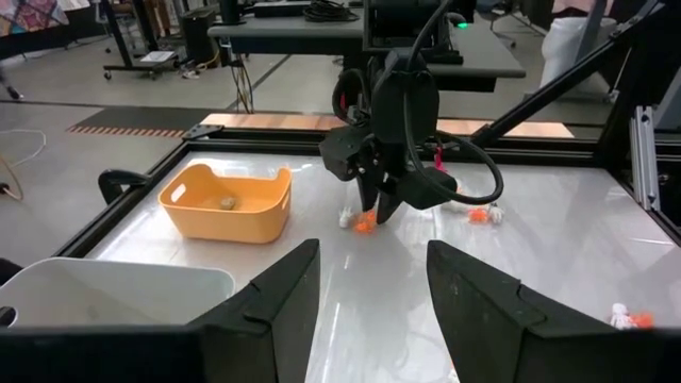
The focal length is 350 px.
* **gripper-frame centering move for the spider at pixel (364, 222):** right 2 centimeters and down 14 centimeters
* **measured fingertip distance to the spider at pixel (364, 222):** 35 centimeters
